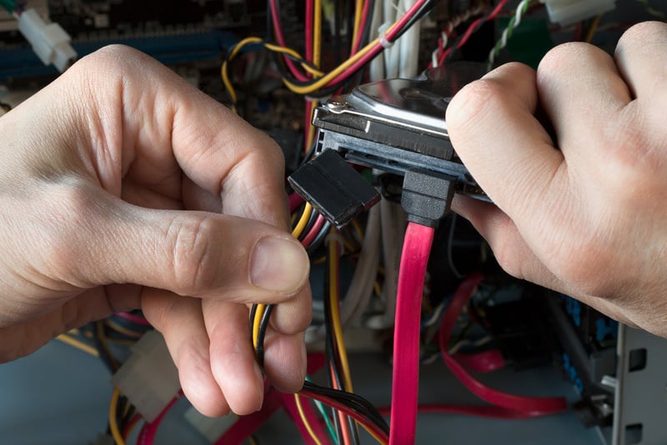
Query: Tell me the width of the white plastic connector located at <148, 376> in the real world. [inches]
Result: 0.9
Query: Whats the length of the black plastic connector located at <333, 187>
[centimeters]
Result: 2.2
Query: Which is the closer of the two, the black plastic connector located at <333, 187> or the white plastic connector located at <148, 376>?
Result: black plastic connector
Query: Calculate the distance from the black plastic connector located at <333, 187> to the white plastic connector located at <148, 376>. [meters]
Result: 0.119
